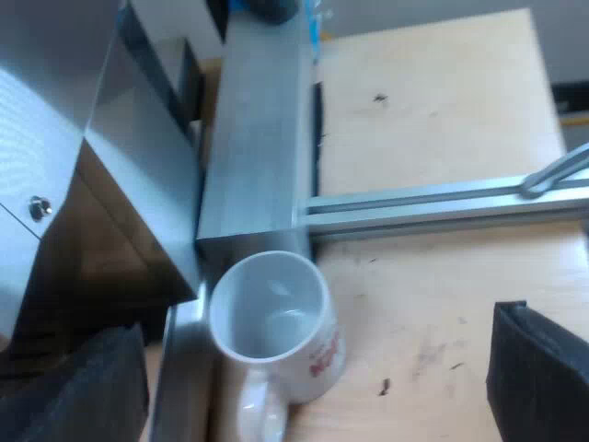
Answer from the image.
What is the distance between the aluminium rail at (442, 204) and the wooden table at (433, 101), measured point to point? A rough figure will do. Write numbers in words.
fifteen centimetres
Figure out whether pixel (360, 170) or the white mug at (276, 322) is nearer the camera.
the white mug at (276, 322)
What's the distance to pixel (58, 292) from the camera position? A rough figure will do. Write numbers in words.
forty-two centimetres
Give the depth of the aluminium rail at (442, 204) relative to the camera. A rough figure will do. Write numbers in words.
forty-six centimetres
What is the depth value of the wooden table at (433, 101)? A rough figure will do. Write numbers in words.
fifty-six centimetres
